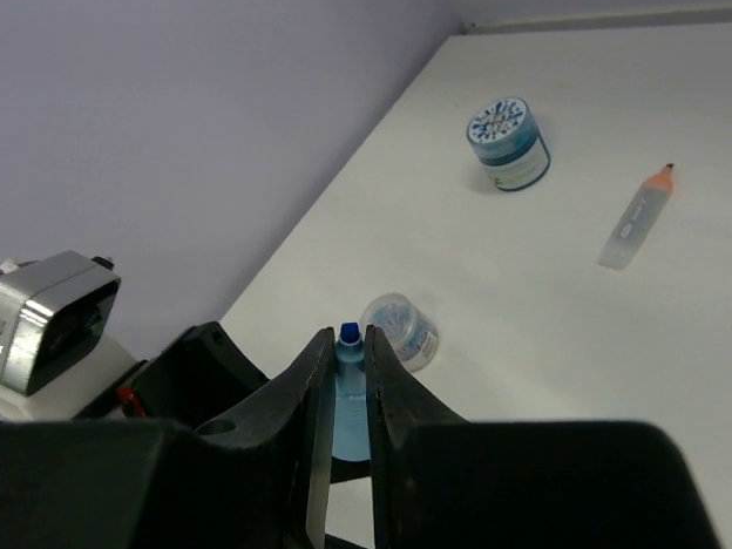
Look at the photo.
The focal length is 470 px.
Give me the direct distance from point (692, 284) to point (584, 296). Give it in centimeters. About 7.4 centimeters.
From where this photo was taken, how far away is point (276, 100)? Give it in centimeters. About 65.1 centimeters from the camera.
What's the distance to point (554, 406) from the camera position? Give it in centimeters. Around 34.6 centimeters.
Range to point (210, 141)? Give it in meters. Point (210, 141) sits about 0.622 meters away.
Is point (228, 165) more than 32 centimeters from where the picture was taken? Yep.
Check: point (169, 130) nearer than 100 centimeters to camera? Yep.
